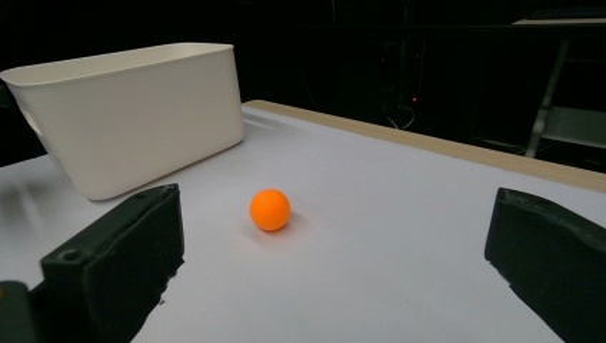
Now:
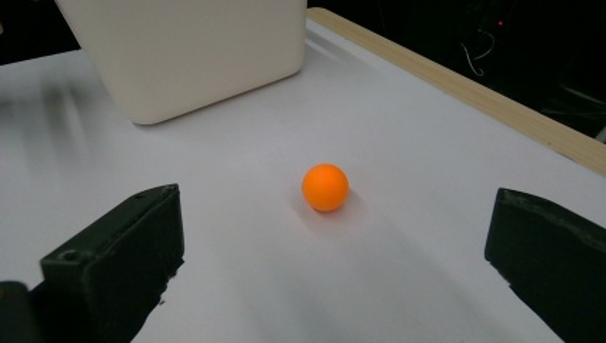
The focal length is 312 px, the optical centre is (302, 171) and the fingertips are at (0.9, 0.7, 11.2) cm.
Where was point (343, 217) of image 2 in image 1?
[291, 233]
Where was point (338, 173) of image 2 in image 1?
[280, 196]
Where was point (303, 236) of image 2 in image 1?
[256, 254]
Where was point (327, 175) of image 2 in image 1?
[271, 197]
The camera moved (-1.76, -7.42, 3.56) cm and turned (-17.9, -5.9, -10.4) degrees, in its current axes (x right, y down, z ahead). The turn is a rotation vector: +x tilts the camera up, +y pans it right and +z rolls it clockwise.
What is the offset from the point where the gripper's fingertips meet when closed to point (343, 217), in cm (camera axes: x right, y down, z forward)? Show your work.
In image 1: (291, 233)
Lens distortion: small
Without the rotation = (291, 233) rotated by (17.9, 5.9, 10.4) degrees = (321, 135)
Parallax in y = 135 − 217 = -82 px
Pixels from centre = 135 − 171 = -36 px
Depth = (focal length × move down − pixels from centre × move ahead) / parallax = (312 × (-7.42) − (-36) × 3.56) / (-82) = (-2315.04 − (-128.16)) / (-82) = -2186.88 / (-82) = 26.7 cm
Right of the camera = (x − centre x) × depth / focal length = (343 − 302) × 26.7 / 312 = 3.5 cm
Down from the camera = (y − centre y) × depth / focal length = (217 − 171) × 26.7 / 312 = 3.9 cm
From the fingertips = (right, down, depth) − fingertips = (3.5, 3.9, 26.7) − (0.9, 0.7, 11.2) = (2.6, 3.2, 15.5) cm
Would closing now pinch that exact spot? no
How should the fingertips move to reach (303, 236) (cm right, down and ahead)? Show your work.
In image 1: (256, 254)
Lens distortion: small
Without the rotation = (256, 254) rotated by (17.9, 5.9, 10.4) degrees = (284, 148)
Parallax in y = 148 − 236 = -88 px
Pixels from centre = 148 − 171 = -23 px
Depth = (focal length × move down − pixels from centre × move ahead) / parallax = (312 × (-7.42) − (-23) × 3.56) / (-88) = (-2315.04 − (-81.88)) / (-88) = -2233.16 / (-88) = 25.4 cm
Right of the camera = (x − centre x) × depth / focal length = (303 − 302) × 25.4 / 312 = 0.1 cm
Down from the camera = (y − centre y) × depth / focal length = (236 − 171) × 25.4 / 312 = 5.3 cm
From the fingertips = (right, down, depth) − fingertips = (0.1, 5.3, 25.4) − (0.9, 0.7, 11.2) = (-0.8, 4.6, 14.2) cm
Would closing now pinch that exact spot? no
